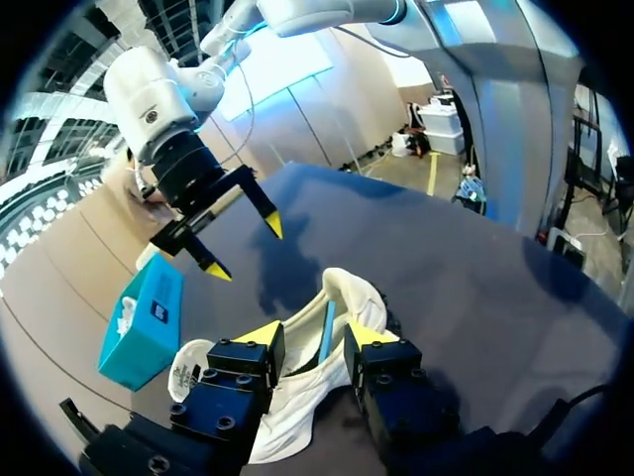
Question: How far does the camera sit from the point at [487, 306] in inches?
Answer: 7.2 in

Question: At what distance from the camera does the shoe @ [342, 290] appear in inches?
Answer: 6.8 in

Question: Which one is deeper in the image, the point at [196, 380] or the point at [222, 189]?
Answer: the point at [222, 189]

